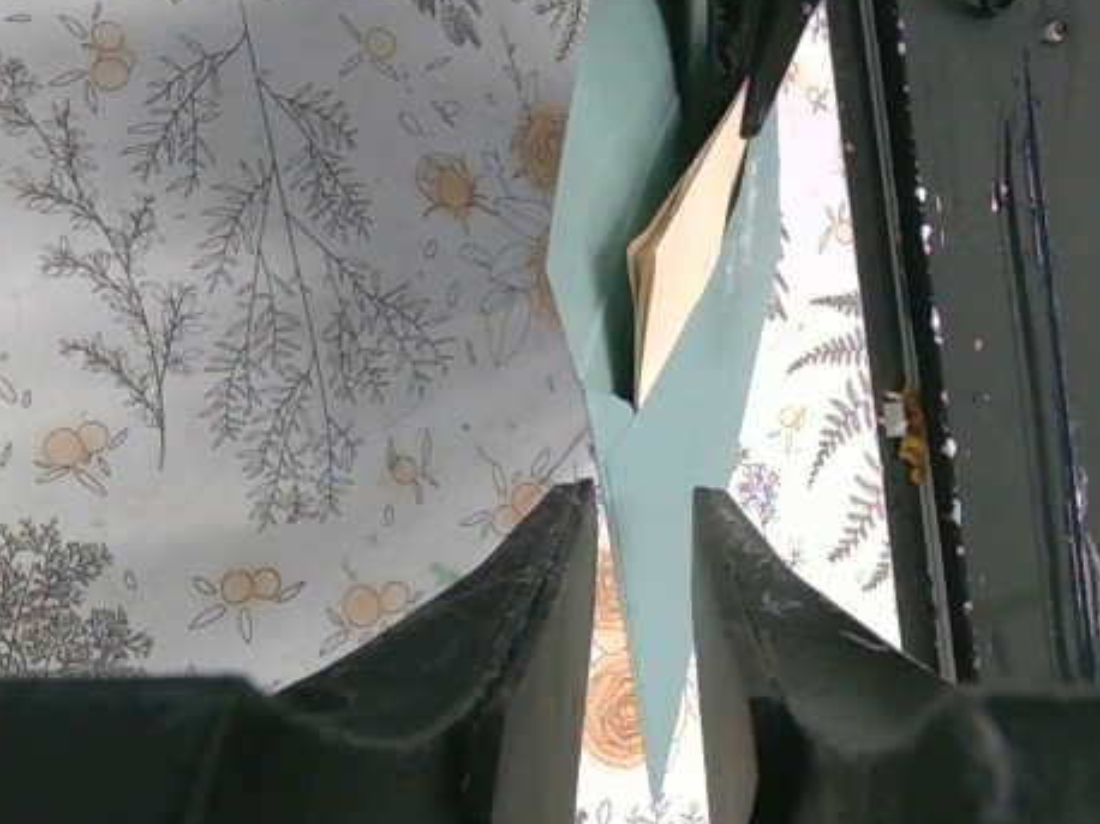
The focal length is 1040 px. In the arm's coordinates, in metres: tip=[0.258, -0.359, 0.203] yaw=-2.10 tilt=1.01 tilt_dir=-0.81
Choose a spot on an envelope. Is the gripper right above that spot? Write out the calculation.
Envelope: at (649, 106)
Going straight down, the gripper lands at: (402, 481)
Error right in the picture ~ 0.022 m
Error up in the picture ~ 0.077 m
Picture right, in the arm's axes = (cos(yaw), sin(yaw)) = (cos(-2.10), sin(-2.10)) = (-0.505, -0.863)
Picture up, in the arm's axes = (-sin(yaw), cos(yaw)) = (0.863, -0.505)
Move = error right * picture right + error up * picture up = 0.022 * (-0.505, -0.863) + 0.077 * (0.863, -0.505) = (0.055, -0.058) m
New position = tip + move = (0.258, -0.359) + (0.055, -0.058) = (0.313, -0.417) m
Distance to move = sqrt(0.055**2 + (-0.058)**2) = 0.080 m
Lined up (within 0.02 m)? 0.080 >= 0.02, so no
